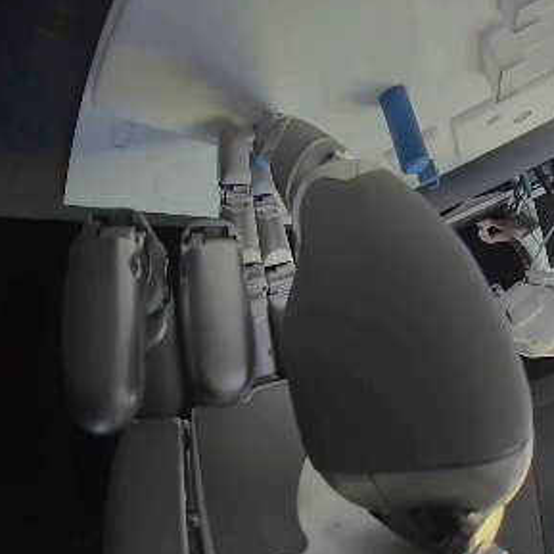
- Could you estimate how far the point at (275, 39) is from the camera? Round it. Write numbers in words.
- nine centimetres
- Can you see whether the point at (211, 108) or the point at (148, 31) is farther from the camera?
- the point at (211, 108)
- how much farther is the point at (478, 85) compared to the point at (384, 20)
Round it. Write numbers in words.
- five centimetres
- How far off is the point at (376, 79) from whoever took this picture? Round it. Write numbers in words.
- eleven centimetres
